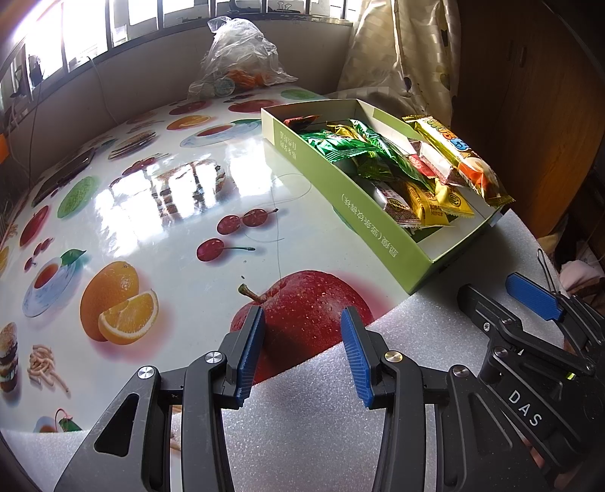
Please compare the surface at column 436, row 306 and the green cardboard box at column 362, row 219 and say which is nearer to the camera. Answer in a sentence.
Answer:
Of the surface at column 436, row 306 and the green cardboard box at column 362, row 219, nearest the camera position is the surface at column 436, row 306.
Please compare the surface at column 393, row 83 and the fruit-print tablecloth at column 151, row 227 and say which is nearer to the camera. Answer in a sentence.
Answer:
Of the surface at column 393, row 83 and the fruit-print tablecloth at column 151, row 227, nearest the camera position is the fruit-print tablecloth at column 151, row 227.
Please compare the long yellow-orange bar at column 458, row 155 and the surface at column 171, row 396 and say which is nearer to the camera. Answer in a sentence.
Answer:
Of the long yellow-orange bar at column 458, row 155 and the surface at column 171, row 396, nearest the camera position is the surface at column 171, row 396.
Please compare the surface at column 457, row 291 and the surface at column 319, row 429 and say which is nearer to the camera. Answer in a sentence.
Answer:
Of the surface at column 457, row 291 and the surface at column 319, row 429, nearest the camera position is the surface at column 319, row 429.
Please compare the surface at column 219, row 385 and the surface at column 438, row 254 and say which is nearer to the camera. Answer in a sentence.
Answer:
Of the surface at column 219, row 385 and the surface at column 438, row 254, nearest the camera position is the surface at column 219, row 385.
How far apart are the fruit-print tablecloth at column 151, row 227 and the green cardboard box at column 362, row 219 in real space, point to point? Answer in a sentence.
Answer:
Measured point to point, the fruit-print tablecloth at column 151, row 227 and the green cardboard box at column 362, row 219 are 169 mm apart.
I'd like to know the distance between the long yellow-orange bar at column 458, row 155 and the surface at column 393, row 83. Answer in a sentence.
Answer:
The distance separating the long yellow-orange bar at column 458, row 155 and the surface at column 393, row 83 is roughly 594 mm.
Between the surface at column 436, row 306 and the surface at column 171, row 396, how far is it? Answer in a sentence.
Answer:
The surface at column 436, row 306 lies at a distance from the surface at column 171, row 396 of about 148 mm.
